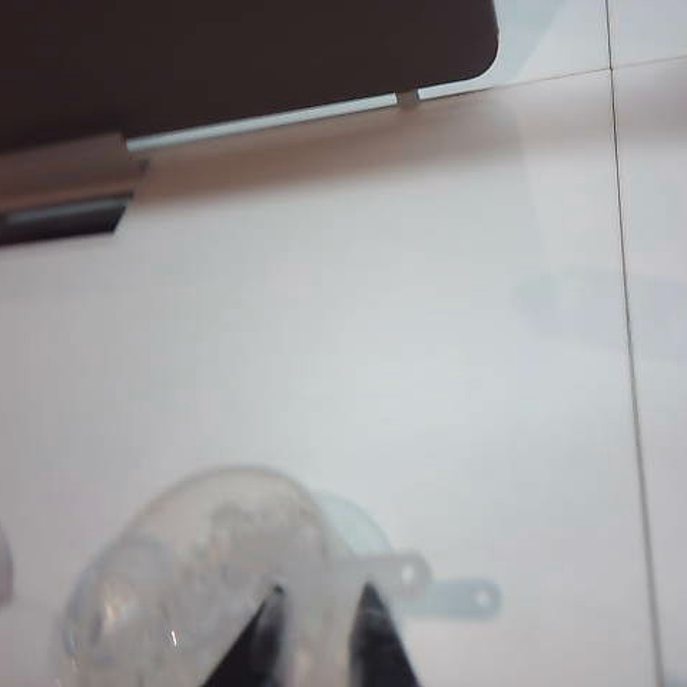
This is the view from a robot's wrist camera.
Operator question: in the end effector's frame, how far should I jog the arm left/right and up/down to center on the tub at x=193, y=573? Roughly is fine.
115 mm left; 250 mm down
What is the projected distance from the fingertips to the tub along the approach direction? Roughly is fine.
204 mm
